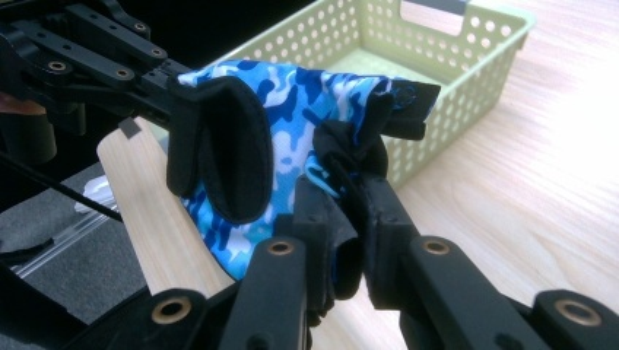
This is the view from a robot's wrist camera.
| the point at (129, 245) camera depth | 110.0 centimetres |
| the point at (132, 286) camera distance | 100.9 centimetres |
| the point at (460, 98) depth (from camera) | 25.1 centimetres |
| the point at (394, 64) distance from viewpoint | 38.2 centimetres |
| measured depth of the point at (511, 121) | 29.7 centimetres |
